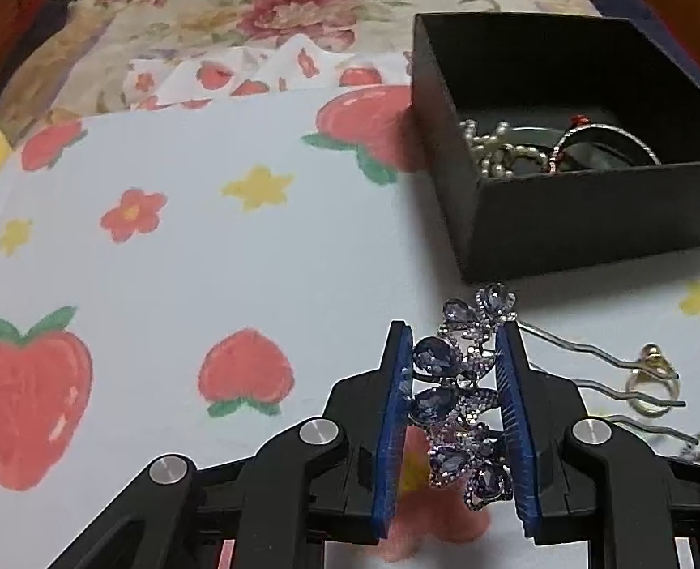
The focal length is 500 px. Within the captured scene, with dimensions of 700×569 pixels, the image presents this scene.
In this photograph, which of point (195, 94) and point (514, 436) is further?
point (195, 94)

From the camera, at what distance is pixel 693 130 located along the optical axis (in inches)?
7.34

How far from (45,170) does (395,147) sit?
0.693 feet

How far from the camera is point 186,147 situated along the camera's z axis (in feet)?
0.842

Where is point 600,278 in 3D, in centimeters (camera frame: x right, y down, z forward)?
(10.4, -0.1, 19.0)

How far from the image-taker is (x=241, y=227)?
0.220 metres

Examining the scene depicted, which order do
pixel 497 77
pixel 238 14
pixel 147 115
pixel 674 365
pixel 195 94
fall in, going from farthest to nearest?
pixel 238 14 > pixel 195 94 > pixel 147 115 > pixel 497 77 > pixel 674 365

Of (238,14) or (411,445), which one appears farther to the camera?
(238,14)

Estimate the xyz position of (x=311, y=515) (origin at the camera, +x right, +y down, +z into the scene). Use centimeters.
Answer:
(-0.8, 3.7, 7.5)

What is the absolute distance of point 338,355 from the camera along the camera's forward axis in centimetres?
18.0

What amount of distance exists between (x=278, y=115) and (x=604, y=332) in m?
0.203

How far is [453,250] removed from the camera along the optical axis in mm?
205

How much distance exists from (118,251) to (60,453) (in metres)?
0.096

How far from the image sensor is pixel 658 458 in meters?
0.068

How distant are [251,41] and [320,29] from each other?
14.3 centimetres

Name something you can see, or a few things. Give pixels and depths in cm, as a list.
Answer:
- black box [586,148]: 22.4 cm
- purple-gem hairpin [456,390]: 12.2 cm

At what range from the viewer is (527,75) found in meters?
0.244

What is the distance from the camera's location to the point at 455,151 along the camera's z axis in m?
0.175
